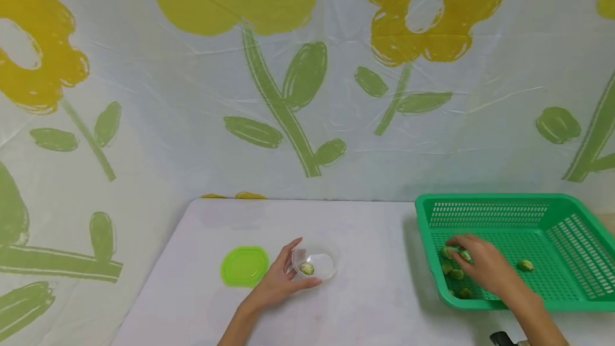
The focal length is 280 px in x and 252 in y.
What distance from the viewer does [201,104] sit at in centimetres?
54.4

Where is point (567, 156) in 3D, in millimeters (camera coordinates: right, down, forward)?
(567, -39, 568)

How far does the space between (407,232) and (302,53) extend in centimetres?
47.9

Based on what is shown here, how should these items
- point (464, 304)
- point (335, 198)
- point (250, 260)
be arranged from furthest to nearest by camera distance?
1. point (335, 198)
2. point (250, 260)
3. point (464, 304)

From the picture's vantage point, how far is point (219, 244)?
0.660 metres

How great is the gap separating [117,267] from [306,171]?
0.429 meters

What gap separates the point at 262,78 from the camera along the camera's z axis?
1.650 ft

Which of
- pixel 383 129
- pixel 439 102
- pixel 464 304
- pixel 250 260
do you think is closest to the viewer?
pixel 464 304

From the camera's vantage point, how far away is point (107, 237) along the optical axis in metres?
0.500

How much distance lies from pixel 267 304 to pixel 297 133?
368 millimetres

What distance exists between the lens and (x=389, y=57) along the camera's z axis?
45.3cm

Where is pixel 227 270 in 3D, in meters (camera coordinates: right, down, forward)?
(-0.179, 0.241, 0.615)

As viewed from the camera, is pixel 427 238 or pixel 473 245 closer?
pixel 473 245

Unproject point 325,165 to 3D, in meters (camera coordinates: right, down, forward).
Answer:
(0.043, -0.019, 0.643)

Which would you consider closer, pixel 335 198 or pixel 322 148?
pixel 322 148

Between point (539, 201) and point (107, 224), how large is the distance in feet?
2.811

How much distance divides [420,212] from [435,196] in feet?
0.176

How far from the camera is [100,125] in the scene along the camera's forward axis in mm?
514

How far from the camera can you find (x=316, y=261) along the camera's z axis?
0.606 m

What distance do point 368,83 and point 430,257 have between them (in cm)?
35.9

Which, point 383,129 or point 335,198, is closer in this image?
point 383,129

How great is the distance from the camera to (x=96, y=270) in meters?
0.484

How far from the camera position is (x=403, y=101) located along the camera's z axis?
51.1 centimetres
